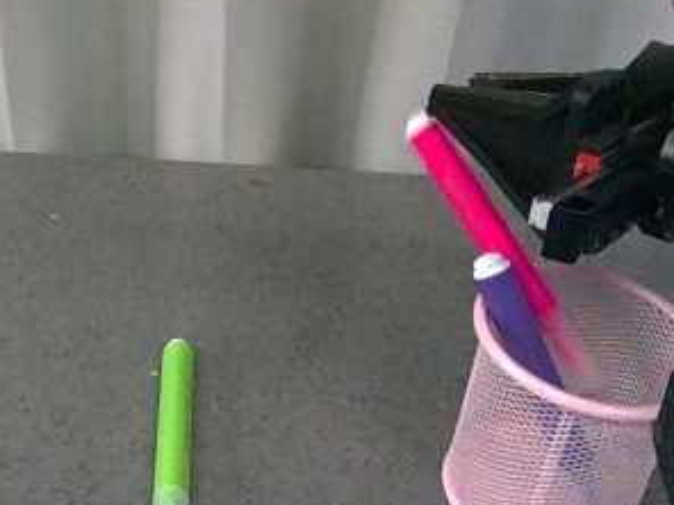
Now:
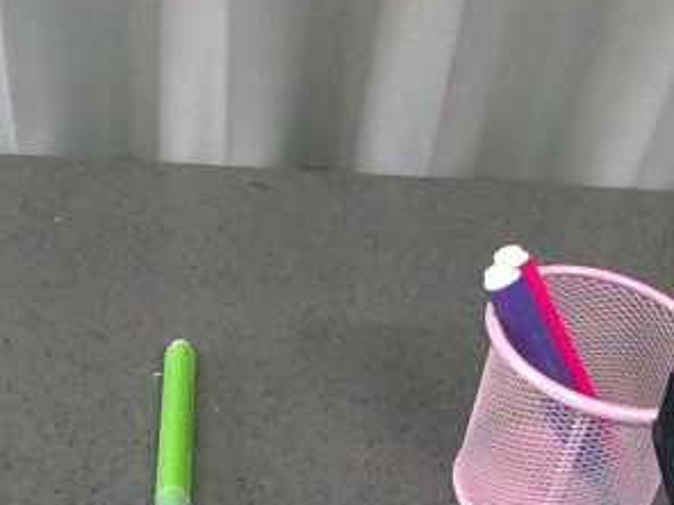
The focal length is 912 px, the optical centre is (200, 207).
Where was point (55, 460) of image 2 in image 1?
[53, 460]
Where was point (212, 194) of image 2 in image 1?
[210, 192]
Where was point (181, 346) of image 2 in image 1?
[179, 345]
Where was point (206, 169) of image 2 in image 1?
[203, 167]
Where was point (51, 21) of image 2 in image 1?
[47, 19]
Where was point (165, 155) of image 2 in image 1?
[162, 153]
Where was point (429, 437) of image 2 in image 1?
[428, 436]
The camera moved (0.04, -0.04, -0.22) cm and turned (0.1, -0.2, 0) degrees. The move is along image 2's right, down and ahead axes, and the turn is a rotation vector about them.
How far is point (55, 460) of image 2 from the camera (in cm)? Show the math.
In image 1: (53, 460)
Lens distortion: small
Without the rotation = (53, 460) rotated by (-0.1, 0.2, 0) degrees = (56, 462)
Parallax in y = 462 - 460 = 2 px, too small to triangulate
Estimated depth: about 41.8 cm
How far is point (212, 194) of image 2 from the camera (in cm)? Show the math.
In image 1: (210, 192)
Lens distortion: small
Without the rotation = (210, 192) rotated by (-0.1, 0.2, 0) degrees = (213, 194)
Parallax in x = 213 - 212 = 1 px, too small to triangulate
Estimated depth: about 62.8 cm
